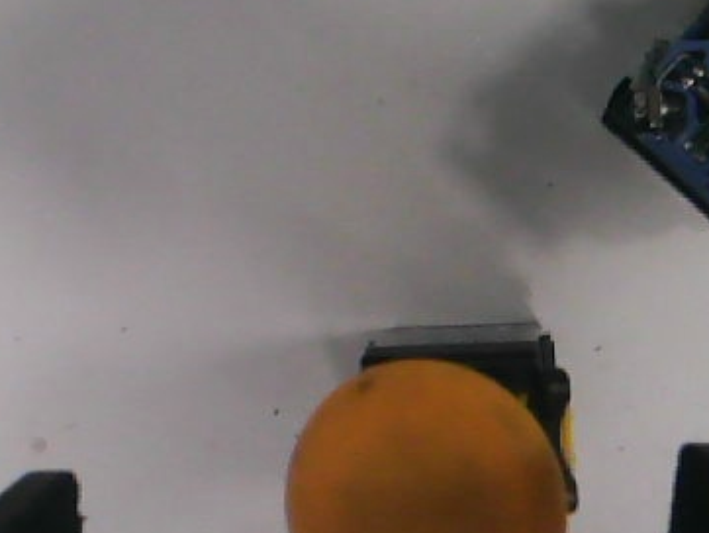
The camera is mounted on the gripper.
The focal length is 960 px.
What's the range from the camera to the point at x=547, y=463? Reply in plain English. The image puts the point at x=547, y=463 at a depth of 134mm.
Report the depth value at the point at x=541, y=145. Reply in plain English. The camera's distance to the point at x=541, y=145 comes out to 198mm.
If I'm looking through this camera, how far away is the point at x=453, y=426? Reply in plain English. The point at x=453, y=426 lies at roughly 133mm from the camera.
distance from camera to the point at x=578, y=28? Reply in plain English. The camera's distance to the point at x=578, y=28 comes out to 194mm.
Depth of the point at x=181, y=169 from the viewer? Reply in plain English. The camera's distance to the point at x=181, y=169 comes out to 214mm.
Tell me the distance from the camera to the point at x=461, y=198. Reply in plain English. The image puts the point at x=461, y=198 at a depth of 202mm.
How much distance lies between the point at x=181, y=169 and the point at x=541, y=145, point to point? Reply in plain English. distance from the point at x=181, y=169 to the point at x=541, y=145 is roughly 79mm
